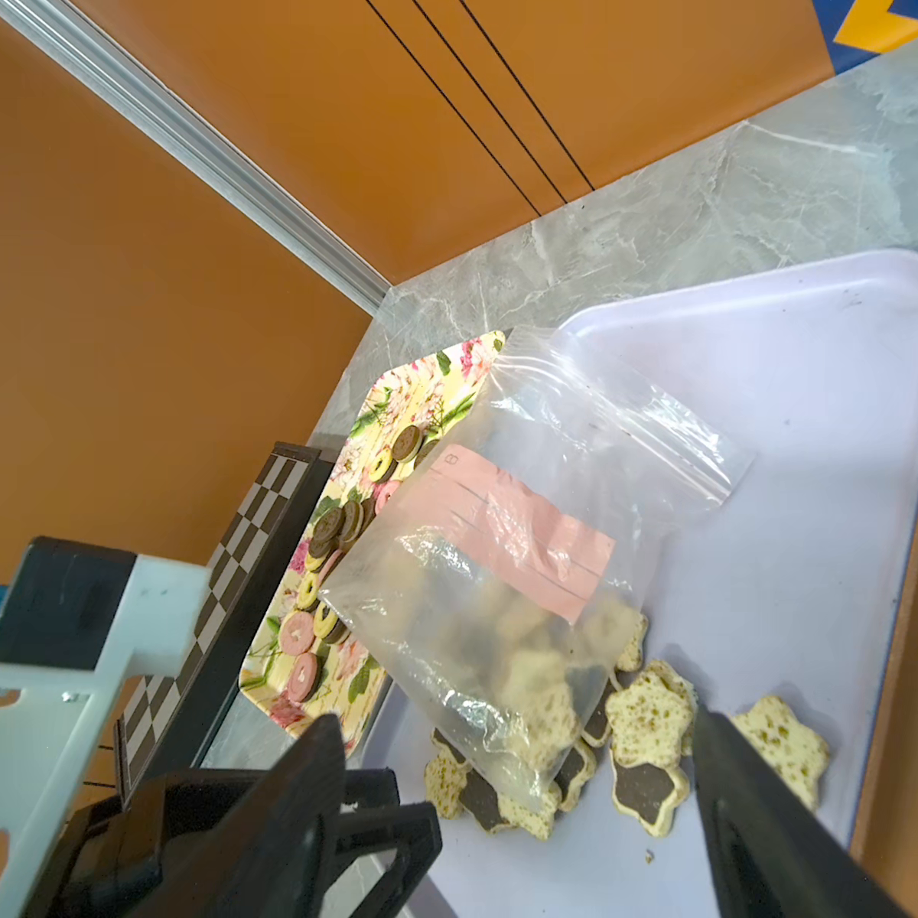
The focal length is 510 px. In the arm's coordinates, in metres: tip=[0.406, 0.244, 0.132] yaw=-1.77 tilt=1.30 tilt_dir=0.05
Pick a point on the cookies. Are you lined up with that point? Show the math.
Cookies: at (651, 717)
Going straight down, the gripper lands at: (765, 826)
Offset right in the image: about -0.026 m
Offset up in the image: about 0.031 m
Image right, in the arm's axes = (cos(yaw), sin(yaw)) = (cos(-1.77), sin(-1.77)) = (-0.198, -0.980)
Image up, in the arm's axes = (-sin(yaw), cos(yaw)) = (0.980, -0.198)
Move = offset right * image right + offset up * image up = -0.026 * (-0.198, -0.980) + 0.031 * (0.980, -0.198) = (0.036, 0.019) m
New position = tip + move = (0.406, 0.244) + (0.036, 0.019) = (0.442, 0.263) m
Length of the move = sqrt(0.036^2 + 0.019^2) = 0.041 m
Lined up (within 0.02 m)? 0.041 >= 0.02, so no
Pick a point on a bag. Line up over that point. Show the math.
Bag: at (517, 556)
Going straight down, the gripper lands at: (765, 826)
Offset right in the image: about -0.051 m
Offset up in the image: about 0.082 m
Image right, in the arm's axes = (cos(yaw), sin(yaw)) = (cos(-1.77), sin(-1.77)) = (-0.198, -0.980)
Image up, in the arm's axes = (-sin(yaw), cos(yaw)) = (0.980, -0.198)
Move = offset right * image right + offset up * image up = -0.051 * (-0.198, -0.980) + 0.082 * (0.980, -0.198) = (0.090, 0.034) m
New position = tip + move = (0.406, 0.244) + (0.090, 0.034) = (0.496, 0.278) m
Length of the move = sqrt(0.090^2 + 0.034^2) = 0.096 m
Lined up already (within 0.02 m)? 0.096 >= 0.02, so no
